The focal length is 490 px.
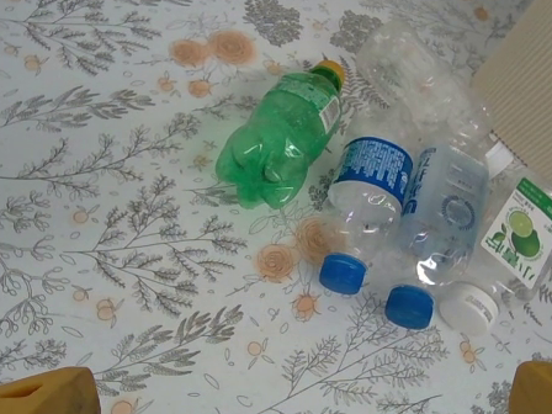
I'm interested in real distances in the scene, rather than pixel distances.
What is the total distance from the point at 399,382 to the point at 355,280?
84 millimetres

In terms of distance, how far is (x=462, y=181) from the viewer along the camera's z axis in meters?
0.371

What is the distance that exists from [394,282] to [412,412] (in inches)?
3.64

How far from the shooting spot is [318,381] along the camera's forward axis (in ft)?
1.086

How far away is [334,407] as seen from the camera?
1.072 ft

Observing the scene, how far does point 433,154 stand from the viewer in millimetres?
380

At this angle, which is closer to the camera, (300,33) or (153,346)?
(153,346)

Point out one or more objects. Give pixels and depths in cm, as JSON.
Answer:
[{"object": "green plastic bottle", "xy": [281, 139], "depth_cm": 32.6}]

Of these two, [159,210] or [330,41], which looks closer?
[159,210]

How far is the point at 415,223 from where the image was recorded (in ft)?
1.149

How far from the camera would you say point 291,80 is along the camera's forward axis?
37.2 cm

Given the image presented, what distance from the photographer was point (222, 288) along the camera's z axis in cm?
34.2

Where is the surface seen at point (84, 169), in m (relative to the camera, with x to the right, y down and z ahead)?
(-0.137, -0.027, 0.353)

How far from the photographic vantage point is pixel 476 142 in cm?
41.8

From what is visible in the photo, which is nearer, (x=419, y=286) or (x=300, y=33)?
(x=419, y=286)

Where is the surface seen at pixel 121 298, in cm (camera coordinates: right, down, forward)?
(-10.1, 6.0, 32.1)

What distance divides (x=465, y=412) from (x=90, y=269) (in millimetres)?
285

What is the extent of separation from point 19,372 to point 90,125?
0.179 m
